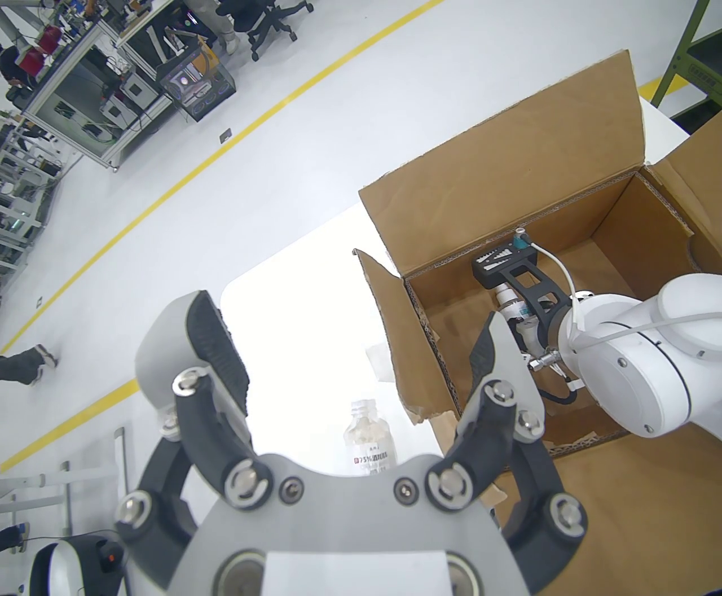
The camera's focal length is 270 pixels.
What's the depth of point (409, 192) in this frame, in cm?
~29.8 centimetres.
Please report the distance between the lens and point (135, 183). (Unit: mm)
~2470 millimetres.
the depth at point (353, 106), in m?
~1.650 metres.
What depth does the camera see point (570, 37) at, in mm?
~1250 millimetres.
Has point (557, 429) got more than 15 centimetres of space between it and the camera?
Yes.
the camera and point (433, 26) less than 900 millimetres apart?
No.
